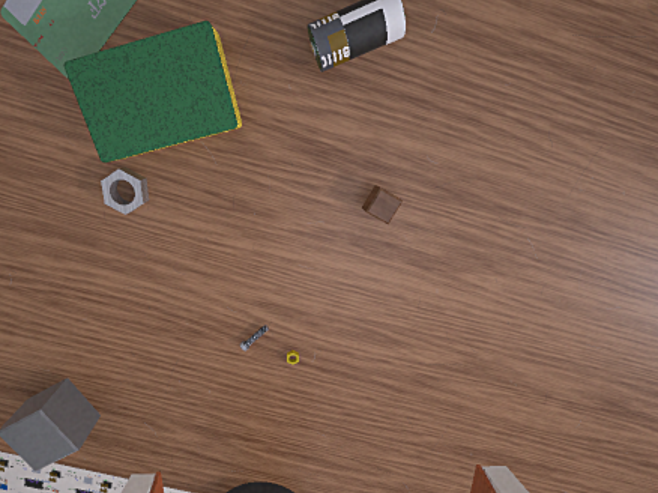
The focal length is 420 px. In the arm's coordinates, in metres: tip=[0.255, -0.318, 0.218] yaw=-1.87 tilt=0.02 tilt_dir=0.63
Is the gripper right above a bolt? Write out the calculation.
Bolt: pixel (253, 338)
Spot straight below the gripper: (298, 268)
Error right in the image ~ -0.035 m
Error up in the image ~ -0.055 m
Image right, in the arm's axes = (cos(yaw), sin(yaw)) = (cos(-1.87), sin(-1.87)) = (-0.295, -0.956)
Image up, in the arm's axes = (-sin(yaw), cos(yaw)) = (0.956, -0.295)
Move = error right * image right + error up * image up = -0.035 * (-0.295, -0.956) + (-0.055) * (0.956, -0.295) = (-0.042, 0.050) m
New position = tip + move = (0.255, -0.318) + (-0.042, 0.050) = (0.213, -0.268) m
Length of the move = sqrt((-0.042)**2 + 0.050**2) = 0.065 m
Lined up (within 0.02 m)? 0.065 >= 0.02, so no
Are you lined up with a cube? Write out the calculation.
Cube: pixel (382, 205)
Spot straight below the gripper: (298, 268)
Error right in the image ~ 0.055 m
Error up in the image ~ 0.049 m
Image right, in the arm's axes = (cos(yaw), sin(yaw)) = (cos(-1.87), sin(-1.87)) = (-0.295, -0.956)
Image up, in the arm's axes = (-sin(yaw), cos(yaw)) = (0.956, -0.295)
Move = error right * image right + error up * image up = 0.055 * (-0.295, -0.956) + 0.049 * (0.956, -0.295) = (0.031, -0.067) m
New position = tip + move = (0.255, -0.318) + (0.031, -0.067) = (0.286, -0.385) m
Length of the move = sqrt(0.031**2 + (-0.067)**2) = 0.074 m
Lined up (within 0.02 m)? 0.074 >= 0.02, so no
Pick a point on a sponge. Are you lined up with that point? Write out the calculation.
Sponge: pixel (155, 92)
Spot straight below the gripper: (298, 268)
Error right in the image ~ -0.081 m
Error up in the image ~ 0.117 m
Image right, in the arm's axes = (cos(yaw), sin(yaw)) = (cos(-1.87), sin(-1.87)) = (-0.295, -0.956)
Image up, in the arm's axes = (-sin(yaw), cos(yaw)) = (0.956, -0.295)
Move = error right * image right + error up * image up = -0.081 * (-0.295, -0.956) + 0.117 * (0.956, -0.295) = (0.136, 0.043) m
New position = tip + move = (0.255, -0.318) + (0.136, 0.043) = (0.391, -0.275) m
Length of the move = sqrt(0.136**2 + 0.043**2) = 0.143 m
Lined up (within 0.02 m)? 0.143 >= 0.02, so no
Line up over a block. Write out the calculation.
Block: pixel (50, 424)
Spot straight below the gripper: (298, 268)
Error right in the image ~ -0.186 m
Error up in the image ~ -0.103 m
Image right, in the arm's axes = (cos(yaw), sin(yaw)) = (cos(-1.87), sin(-1.87)) = (-0.295, -0.956)
Image up, in the arm's axes = (-sin(yaw), cos(yaw)) = (0.956, -0.295)
Move = error right * image right + error up * image up = -0.186 * (-0.295, -0.956) + (-0.103) * (0.956, -0.295) = (-0.044, 0.208) m
New position = tip + move = (0.255, -0.318) + (-0.044, 0.208) = (0.211, -0.110) m
Length of the move = sqrt((-0.044)**2 + 0.208**2) = 0.213 m
Lined up already (within 0.02 m)? 0.213 >= 0.02, so no
